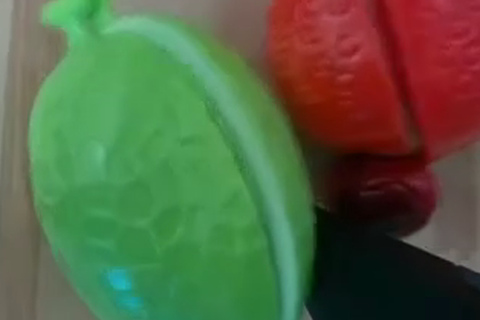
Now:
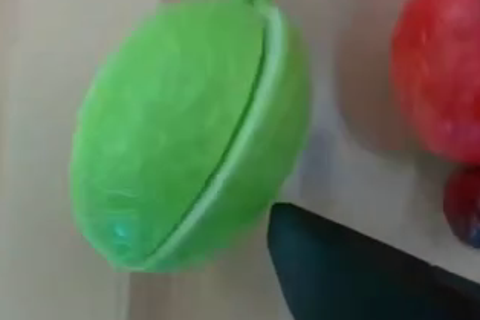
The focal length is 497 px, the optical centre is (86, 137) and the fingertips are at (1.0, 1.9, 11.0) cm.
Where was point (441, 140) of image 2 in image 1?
[320, 125]
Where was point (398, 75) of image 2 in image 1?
[275, 54]
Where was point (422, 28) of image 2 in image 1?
[298, 1]
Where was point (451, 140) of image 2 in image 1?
[331, 125]
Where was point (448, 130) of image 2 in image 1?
[327, 114]
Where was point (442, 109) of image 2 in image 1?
[320, 90]
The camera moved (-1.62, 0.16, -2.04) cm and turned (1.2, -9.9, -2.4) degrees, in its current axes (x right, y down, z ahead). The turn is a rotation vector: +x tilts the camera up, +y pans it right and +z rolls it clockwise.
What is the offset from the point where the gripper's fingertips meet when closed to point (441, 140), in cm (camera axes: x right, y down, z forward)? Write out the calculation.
Match in image 1: (320, 125)
Lens distortion: small
With the camera's turn undone = (320, 125) rotated by (-1.2, 9.9, 2.4) degrees = (436, 147)
Parallax in y = 147 − 140 = 7 px, too small to triangulate
Depth by eye ≈ 10.9 cm
Right of the camera = (x − centre x) × depth / focal length = (441 − 86) × 10.9 / 497 = 7.8 cm
Down from the camera = (y − centre y) × depth / focal length = (140 − 137) × 10.9 / 497 = 0.1 cm
From the fingertips = (right, down, depth) − fingertips = (7.8, 0.1, 10.9) − (1.0, 1.9, 11.0) = (6.8, -1.8, -0.1) cm
Between the fingers? no
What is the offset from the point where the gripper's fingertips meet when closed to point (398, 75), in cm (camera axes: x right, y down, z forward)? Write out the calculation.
Match in image 1: (275, 54)
Lens distortion: small, but the parallax is too slight for a reliable depth
Depth by eye ≈ 11.3 cm
Right of the camera = (x − centre x) × depth / focal length = (398 − 86) × 11.3 / 497 = 7.1 cm
Down from the camera = (y − centre y) × depth / focal length = (75 − 137) × 11.3 / 497 = -1.4 cm
From the fingertips = (right, down, depth) − fingertips = (7.1, -1.4, 11.3) − (1.0, 1.9, 11.0) = (6.1, -3.3, 0.3) cm
Between the fingers? no
